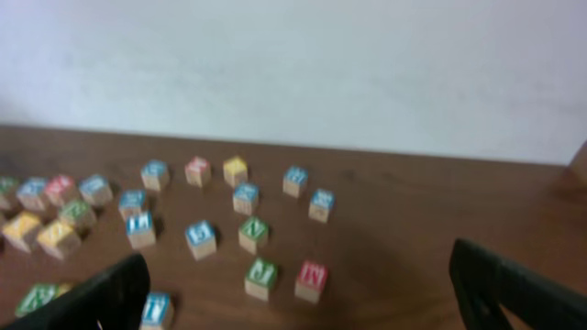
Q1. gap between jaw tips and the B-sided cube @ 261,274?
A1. Measured from the fingertips, the B-sided cube @ 261,274 is 11.0 inches away.

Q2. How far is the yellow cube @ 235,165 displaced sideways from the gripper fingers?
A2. The off-center distance of the yellow cube @ 235,165 from the gripper centerline is 3.8 inches left.

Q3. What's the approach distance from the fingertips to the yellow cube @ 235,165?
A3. To be level with the yellow cube @ 235,165, the gripper must still advance 15.1 inches.

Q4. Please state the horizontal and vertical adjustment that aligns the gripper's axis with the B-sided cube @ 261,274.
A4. To line the gripper up with the B-sided cube @ 261,274 in its own frame, it should move 1.4 inches left and 7.7 inches down.

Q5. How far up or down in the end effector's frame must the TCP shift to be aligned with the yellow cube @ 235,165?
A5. The TCP, moving up or down in the gripper's own frame to center on the yellow cube @ 235,165, needs to go 5.6 inches down.

